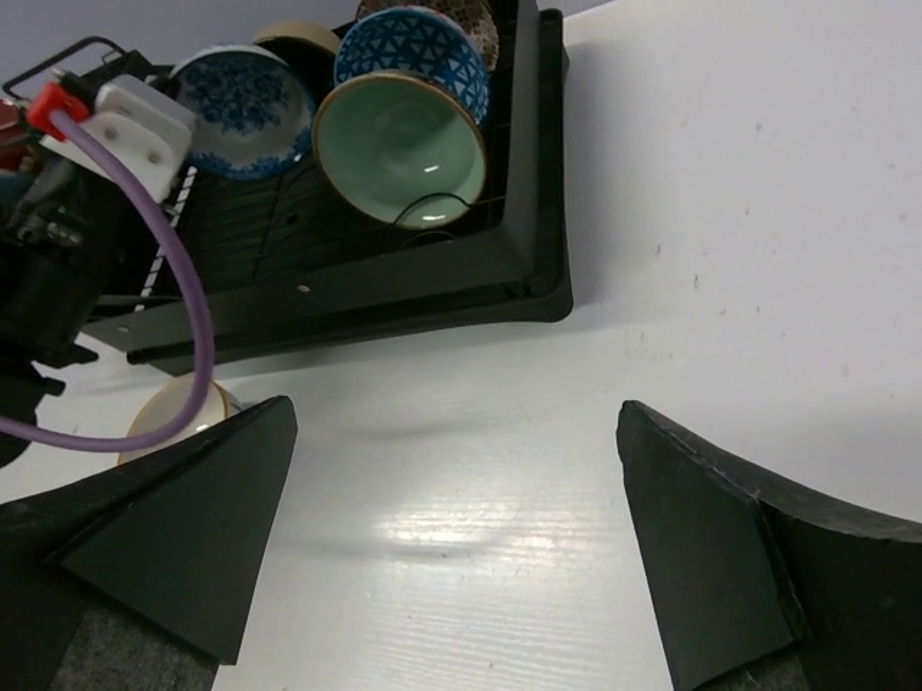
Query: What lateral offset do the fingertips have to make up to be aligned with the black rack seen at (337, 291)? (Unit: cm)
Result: Just about 9.0 cm left.
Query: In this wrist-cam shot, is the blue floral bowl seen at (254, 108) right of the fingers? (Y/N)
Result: N
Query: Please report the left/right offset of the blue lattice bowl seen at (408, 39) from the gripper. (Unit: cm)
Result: Approximately 4.2 cm left.
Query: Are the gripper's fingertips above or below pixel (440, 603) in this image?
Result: In the image, the gripper's fingertips are above pixel (440, 603).
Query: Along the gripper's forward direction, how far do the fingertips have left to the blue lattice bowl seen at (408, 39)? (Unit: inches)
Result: 12.9 in forward.
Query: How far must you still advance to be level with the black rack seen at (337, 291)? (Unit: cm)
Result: Approx. 19.9 cm.
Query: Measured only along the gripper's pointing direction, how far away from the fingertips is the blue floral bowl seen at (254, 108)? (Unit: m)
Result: 0.371 m ahead.
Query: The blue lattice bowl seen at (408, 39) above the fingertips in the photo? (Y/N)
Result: Y.
